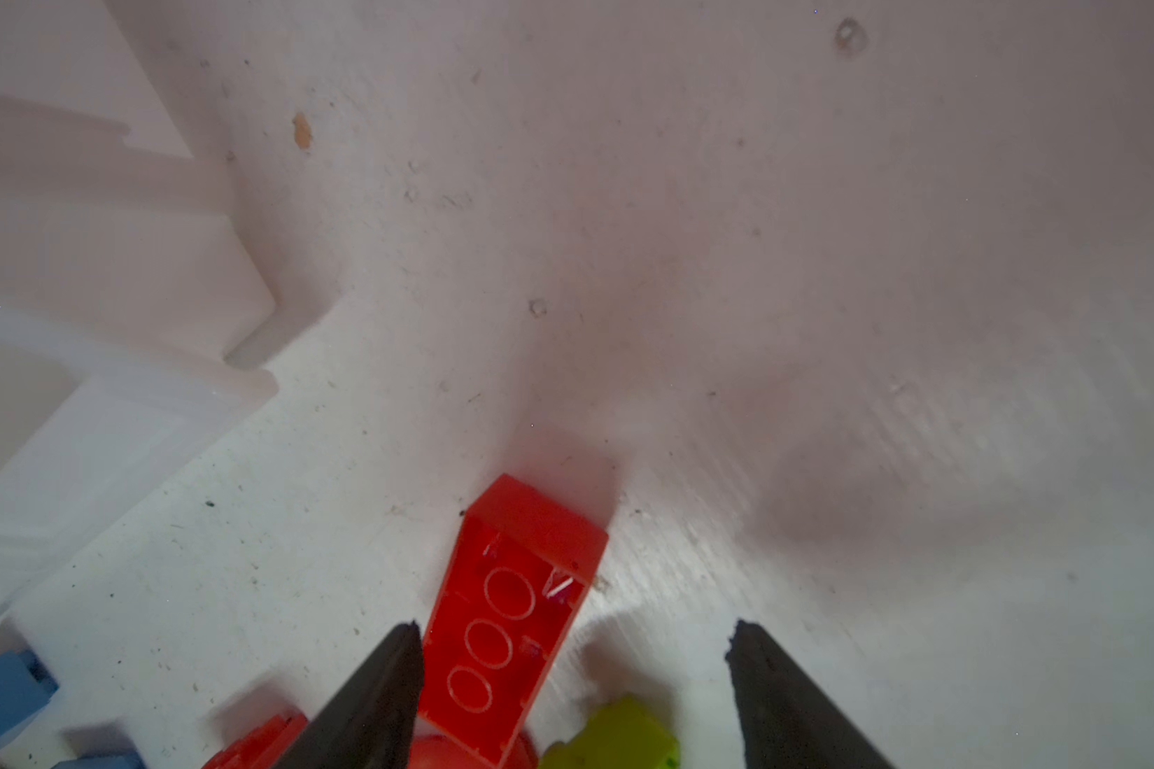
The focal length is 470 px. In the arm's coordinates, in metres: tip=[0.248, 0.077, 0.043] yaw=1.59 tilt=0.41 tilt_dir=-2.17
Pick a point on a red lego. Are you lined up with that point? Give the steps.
Red lego: at (521, 574)
Going straight down, the gripper lands at: (584, 608)
Error right in the picture: about -0.016 m
Error up in the picture: about 0.004 m
Picture right, in the arm's axes = (cos(yaw), sin(yaw)) = (cos(1.59), sin(1.59)) = (-0.019, 1.000)
Picture up, in the arm's axes = (-sin(yaw), cos(yaw)) = (-1.000, -0.019)
Move = error right * picture right + error up * picture up = -0.016 * (-0.019, 1.000) + 0.004 * (-1.000, -0.019) = (-0.004, -0.016) m
Target = tip + move = (0.248, 0.077) + (-0.004, -0.016) = (0.244, 0.061) m
Length of the move = sqrt((-0.004)^2 + (-0.016)^2) = 0.016 m
Lined up (within 0.02 m)? 0.016 < 0.02, so yes
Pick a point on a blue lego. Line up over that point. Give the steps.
Blue lego: at (17, 700)
Going straight down, the gripper lands at: (584, 608)
Error right in the picture: about -0.283 m
Error up in the picture: about -0.120 m
Picture right, in the arm's axes = (cos(yaw), sin(yaw)) = (cos(1.59), sin(1.59)) = (-0.019, 1.000)
Picture up, in the arm's axes = (-sin(yaw), cos(yaw)) = (-1.000, -0.019)
Move = error right * picture right + error up * picture up = -0.283 * (-0.019, 1.000) + (-0.120) * (-1.000, -0.019) = (0.125, -0.281) m
Target = tip + move = (0.248, 0.077) + (0.125, -0.281) = (0.373, -0.204) m
Length of the move = sqrt(0.125^2 + (-0.281)^2) = 0.308 m
Lined up before the move (within 0.02 m)? 0.308 >= 0.02, so no
